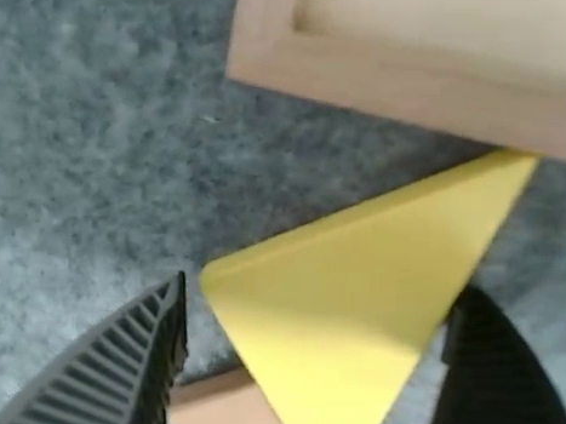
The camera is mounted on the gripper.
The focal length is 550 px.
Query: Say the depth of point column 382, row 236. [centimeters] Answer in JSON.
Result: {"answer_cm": 11.1}
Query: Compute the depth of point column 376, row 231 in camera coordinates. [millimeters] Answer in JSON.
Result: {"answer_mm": 110}
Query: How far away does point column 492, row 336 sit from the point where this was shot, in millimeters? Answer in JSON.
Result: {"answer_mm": 105}
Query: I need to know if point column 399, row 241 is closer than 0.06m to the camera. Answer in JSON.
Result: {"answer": false}
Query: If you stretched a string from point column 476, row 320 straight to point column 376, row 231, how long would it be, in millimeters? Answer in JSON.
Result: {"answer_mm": 26}
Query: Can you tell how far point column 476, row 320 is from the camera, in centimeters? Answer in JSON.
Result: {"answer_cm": 11.0}
